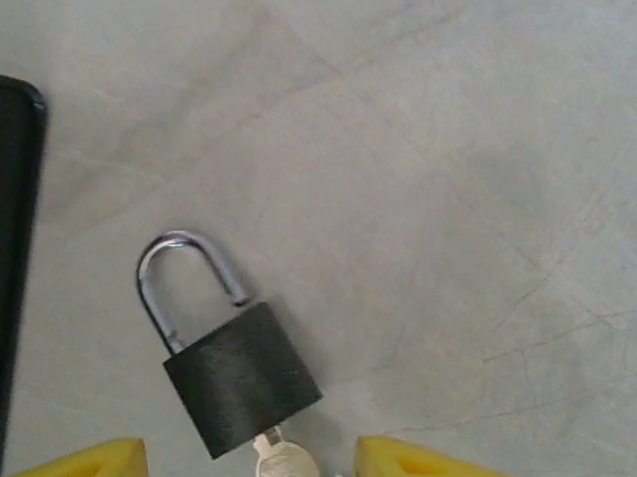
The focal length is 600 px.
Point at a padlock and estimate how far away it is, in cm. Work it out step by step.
Pixel: (240, 379)
Opposite edges: (162, 234), (268, 429)
Size in the image = √((268 - 162)² + (429 - 234)²) = 222 px
Actual size ≈ 5.9 cm
Depth = focal length · actual size / size in the image = 600 · 5.9 / 222 = 15.9 cm
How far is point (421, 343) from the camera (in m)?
0.145
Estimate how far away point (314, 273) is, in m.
0.153
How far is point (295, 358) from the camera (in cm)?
14.9
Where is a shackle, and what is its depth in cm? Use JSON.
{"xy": [177, 239], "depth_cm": 16.4}
